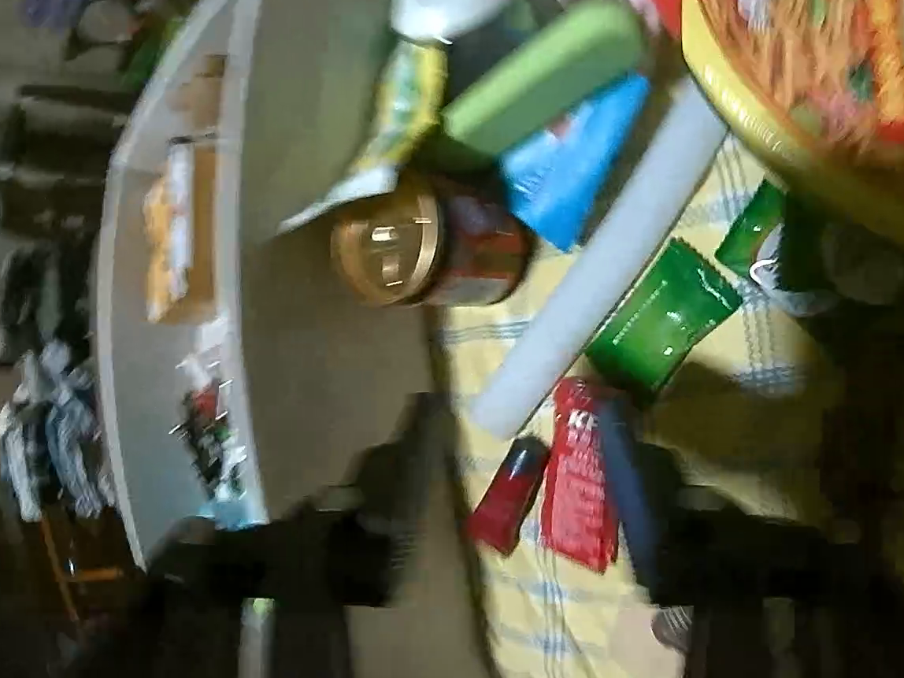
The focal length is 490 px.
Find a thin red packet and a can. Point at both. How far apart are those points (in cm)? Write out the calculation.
Thin red packet: at (576, 520), depth ≈ 17.1 cm
Can: at (431, 242), depth ≈ 15.3 cm
Gap across the image ≈ 11.6 cm
Depth gap = 17.1 − 15.3 = 1.8 cm
Total distance = √(gap across the image² + depth gap²) = √(11.6² + 1.8²) = 11.7 cm
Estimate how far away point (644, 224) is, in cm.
16.0
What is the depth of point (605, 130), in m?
0.15
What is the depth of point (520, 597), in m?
0.18
